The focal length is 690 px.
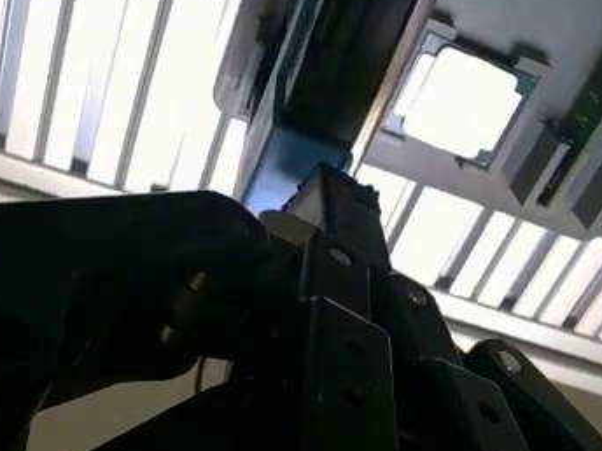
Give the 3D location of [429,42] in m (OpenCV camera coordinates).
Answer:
(0.054, -0.076, 0.290)

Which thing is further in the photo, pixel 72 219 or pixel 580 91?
pixel 580 91

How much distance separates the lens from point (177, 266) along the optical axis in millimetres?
96

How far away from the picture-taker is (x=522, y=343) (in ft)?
1.306

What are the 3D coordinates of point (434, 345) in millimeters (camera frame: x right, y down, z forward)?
(21, 19, 107)

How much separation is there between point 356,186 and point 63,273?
0.282 feet

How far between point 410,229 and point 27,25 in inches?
8.10

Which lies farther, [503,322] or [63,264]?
[503,322]

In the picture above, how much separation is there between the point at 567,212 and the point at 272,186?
22.5 centimetres

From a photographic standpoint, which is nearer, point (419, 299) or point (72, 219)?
point (72, 219)

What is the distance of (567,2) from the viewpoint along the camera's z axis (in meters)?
0.291

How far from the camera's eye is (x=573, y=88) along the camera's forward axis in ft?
1.011

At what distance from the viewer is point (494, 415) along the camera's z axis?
0.296 ft

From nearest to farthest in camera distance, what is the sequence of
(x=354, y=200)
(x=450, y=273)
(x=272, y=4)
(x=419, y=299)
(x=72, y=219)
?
(x=72, y=219)
(x=419, y=299)
(x=354, y=200)
(x=272, y=4)
(x=450, y=273)

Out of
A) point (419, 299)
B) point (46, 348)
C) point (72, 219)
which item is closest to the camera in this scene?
point (46, 348)

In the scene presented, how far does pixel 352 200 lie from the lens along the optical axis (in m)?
0.145

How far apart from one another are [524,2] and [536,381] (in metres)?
0.223

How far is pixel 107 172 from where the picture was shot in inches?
13.49

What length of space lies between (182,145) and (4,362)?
0.274 meters

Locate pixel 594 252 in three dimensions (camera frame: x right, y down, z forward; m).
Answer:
(0.156, 0.015, 0.363)

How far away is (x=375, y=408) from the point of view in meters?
0.080

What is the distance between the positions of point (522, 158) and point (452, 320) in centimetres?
11.0

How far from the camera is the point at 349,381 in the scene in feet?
0.270
